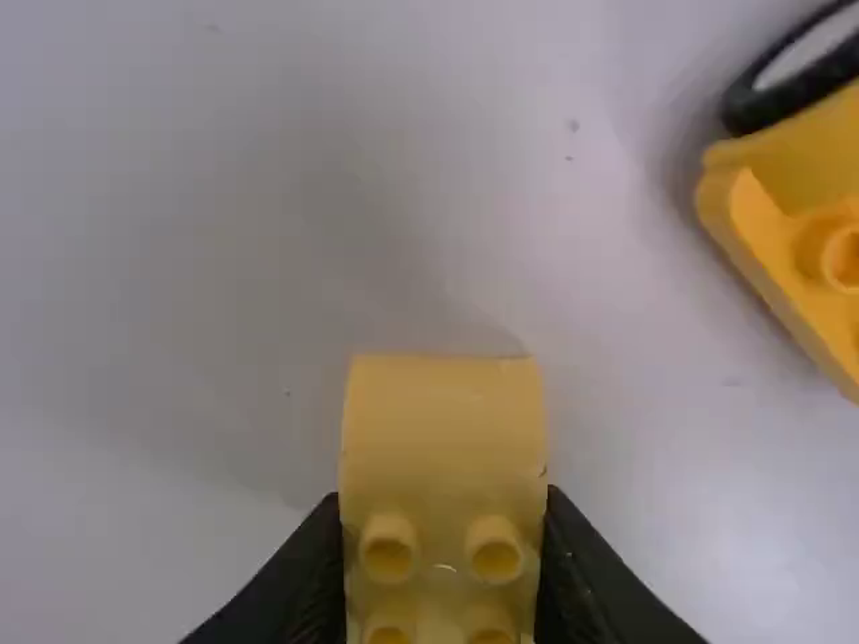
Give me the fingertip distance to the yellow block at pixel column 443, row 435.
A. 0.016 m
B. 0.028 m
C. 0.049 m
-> B.
